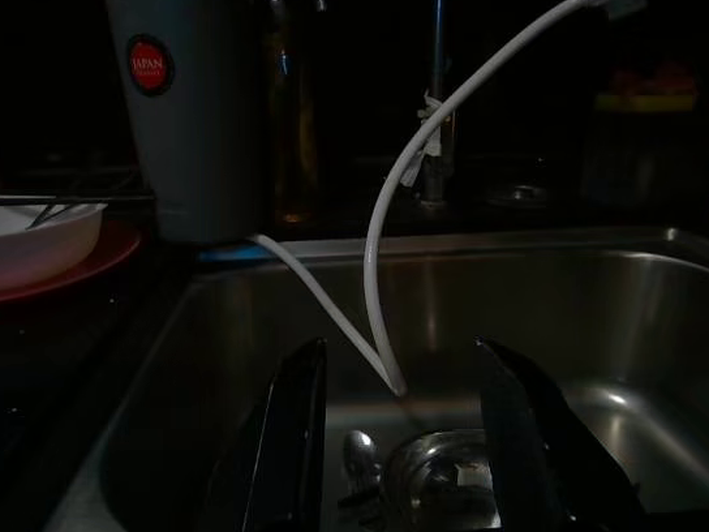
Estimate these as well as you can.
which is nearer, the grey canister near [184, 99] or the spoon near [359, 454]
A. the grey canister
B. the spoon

A.

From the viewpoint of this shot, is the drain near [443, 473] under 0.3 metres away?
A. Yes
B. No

B.

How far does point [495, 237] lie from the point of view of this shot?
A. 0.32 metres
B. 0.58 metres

B.

